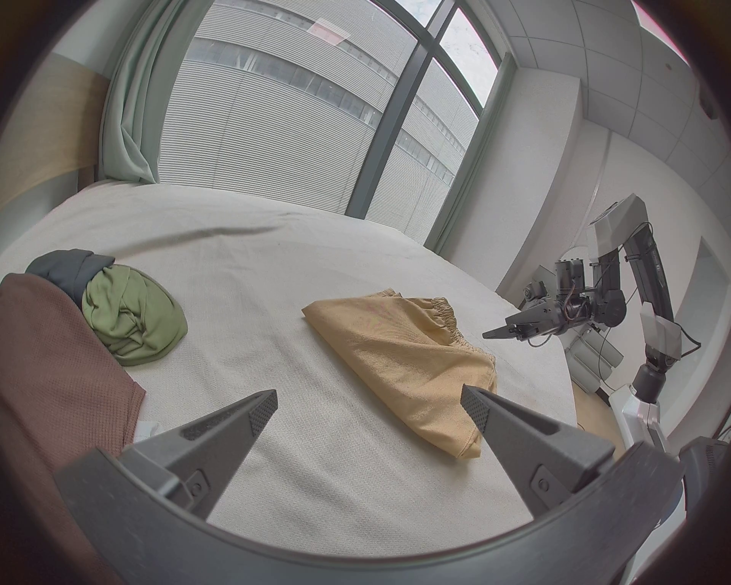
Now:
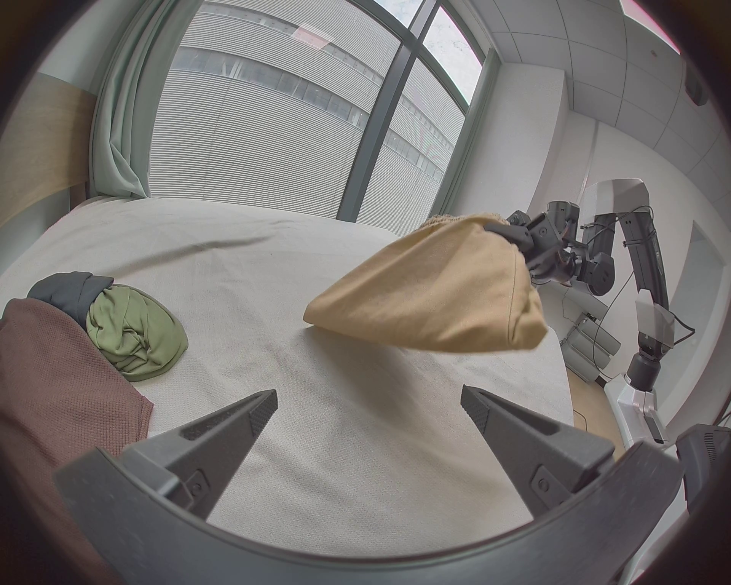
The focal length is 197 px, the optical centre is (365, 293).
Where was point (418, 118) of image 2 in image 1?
[431, 119]
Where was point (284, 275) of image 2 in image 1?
[291, 266]
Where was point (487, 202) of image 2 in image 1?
[497, 207]
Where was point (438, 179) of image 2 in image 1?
[447, 182]
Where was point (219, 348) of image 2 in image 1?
[220, 335]
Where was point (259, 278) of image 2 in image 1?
[265, 268]
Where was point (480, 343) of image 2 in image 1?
moved
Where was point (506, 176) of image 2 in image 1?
[516, 182]
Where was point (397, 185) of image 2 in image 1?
[407, 185]
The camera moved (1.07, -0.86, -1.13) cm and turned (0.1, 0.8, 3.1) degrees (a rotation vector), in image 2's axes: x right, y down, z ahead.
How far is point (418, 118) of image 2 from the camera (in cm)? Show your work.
Match in image 1: (431, 119)
Lens distortion: too large to triangulate
Estimated depth ~ 125.7 cm
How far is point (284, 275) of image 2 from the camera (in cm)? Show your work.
Match in image 1: (291, 266)
Lens distortion: small
With the camera's turn undone = (291, 266) rotated by (-0.1, -0.8, -3.1) degrees = (287, 270)
Shift in y = 270 - 275 = -5 px, too small to triangulate
Estimated depth ~ 38.5 cm
